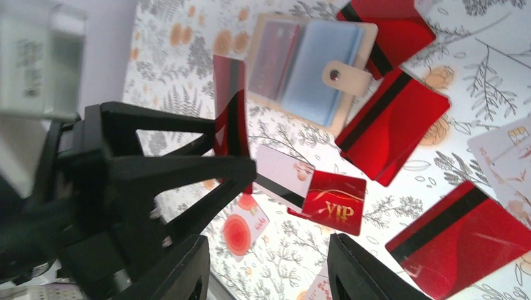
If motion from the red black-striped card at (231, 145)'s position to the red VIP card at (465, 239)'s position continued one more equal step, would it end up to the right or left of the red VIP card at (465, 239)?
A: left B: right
B: right
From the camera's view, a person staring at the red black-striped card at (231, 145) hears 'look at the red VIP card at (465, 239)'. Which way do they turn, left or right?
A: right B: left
A: right
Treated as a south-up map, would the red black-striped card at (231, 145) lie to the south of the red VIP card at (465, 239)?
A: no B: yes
B: yes
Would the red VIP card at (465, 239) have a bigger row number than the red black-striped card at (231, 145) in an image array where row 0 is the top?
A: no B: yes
B: yes
